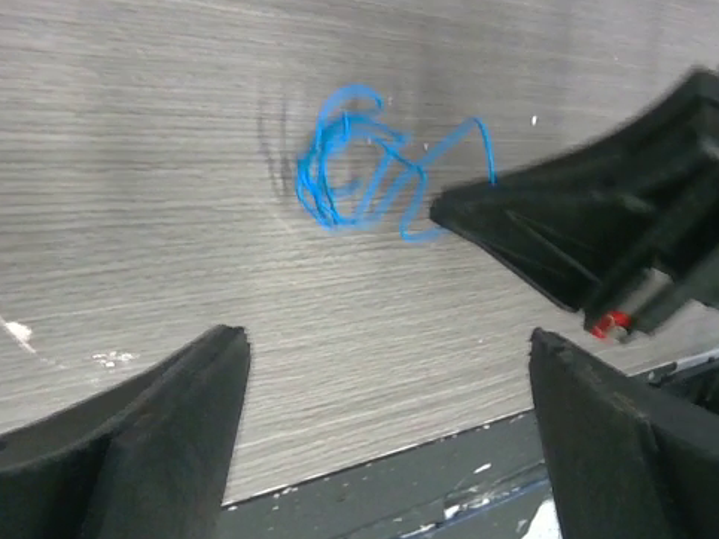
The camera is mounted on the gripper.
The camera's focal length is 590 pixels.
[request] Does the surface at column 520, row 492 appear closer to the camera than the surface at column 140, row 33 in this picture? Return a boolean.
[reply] False
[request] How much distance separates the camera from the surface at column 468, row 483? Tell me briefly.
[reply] Looks like 371 mm.
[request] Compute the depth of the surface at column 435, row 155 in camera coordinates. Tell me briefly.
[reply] It's 303 mm away.
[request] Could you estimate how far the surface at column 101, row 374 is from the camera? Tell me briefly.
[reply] It's roughly 241 mm from the lens.
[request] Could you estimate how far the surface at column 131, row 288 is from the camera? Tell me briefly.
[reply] The surface at column 131, row 288 sits about 240 mm away.
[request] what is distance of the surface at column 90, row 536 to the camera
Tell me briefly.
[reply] That's 76 mm.
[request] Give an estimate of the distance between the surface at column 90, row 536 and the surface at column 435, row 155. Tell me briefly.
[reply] About 257 mm.
